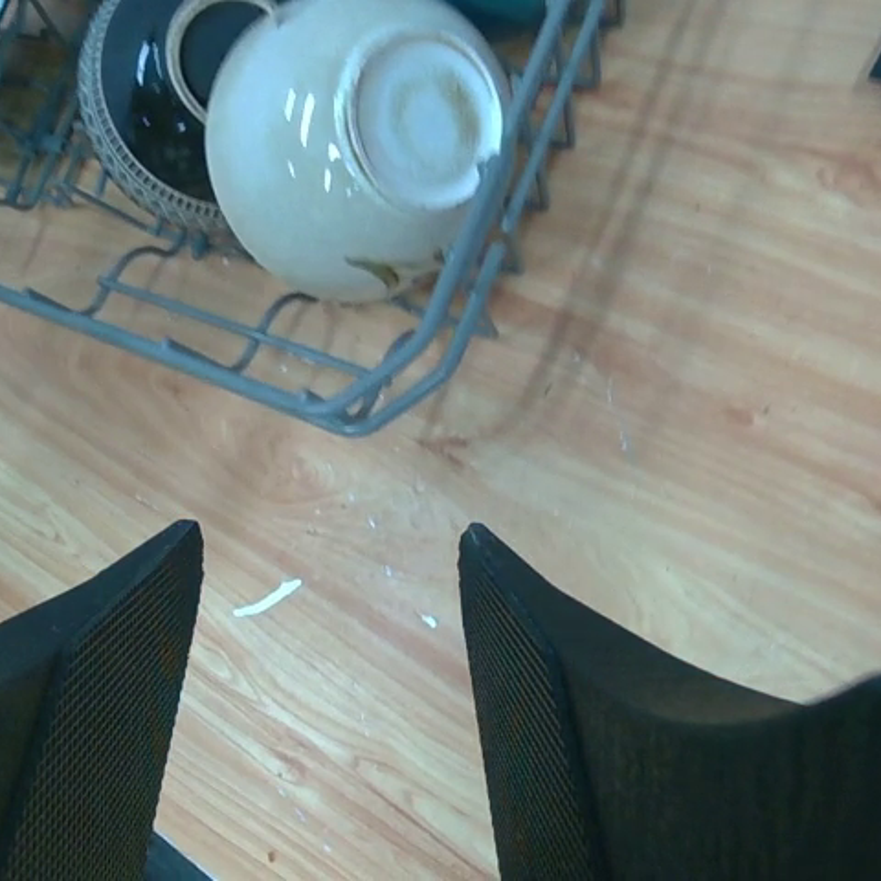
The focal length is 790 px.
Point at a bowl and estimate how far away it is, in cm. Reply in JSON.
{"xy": [358, 96], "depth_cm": 24.8}
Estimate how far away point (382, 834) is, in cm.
30.3
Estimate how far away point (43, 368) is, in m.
0.41
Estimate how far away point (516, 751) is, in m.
0.09
